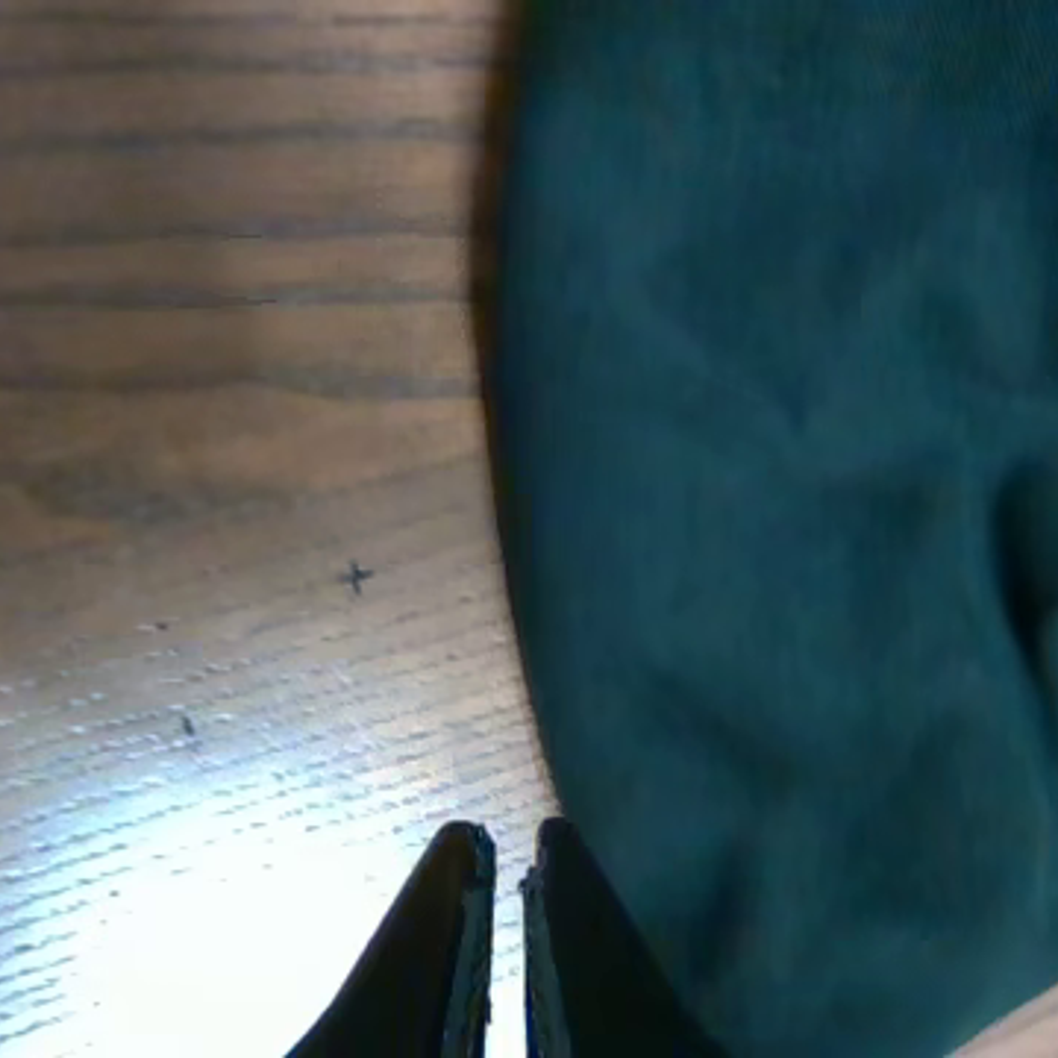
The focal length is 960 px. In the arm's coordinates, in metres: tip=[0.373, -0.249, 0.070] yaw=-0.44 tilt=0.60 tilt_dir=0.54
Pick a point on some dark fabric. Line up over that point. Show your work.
Dark fabric: at (959, 371)
Where the gripper would land: (329, 730)
Gap right in the image ≈ 0.130 m
Gap up in the image ≈ 0.071 m
Image right, in the arm's axes = (cos(yaw), sin(yaw)) = (cos(-0.44), sin(-0.44)) = (0.905, -0.426)
Image up, in the arm's axes = (-sin(yaw), cos(yaw)) = (0.426, 0.905)
Move = gap right × image right + gap up × image up = 0.130 × (0.905, -0.426) + 0.071 × (0.426, 0.905) = (0.148, 0.009) m
New position = tip + move = (0.373, -0.249) + (0.148, 0.009) = (0.521, -0.240) m
Distance to move = √(0.148² + 0.009²) = 0.148 m
Lined up already (within 0.02 m)? 0.148 ≥ 0.02, so no
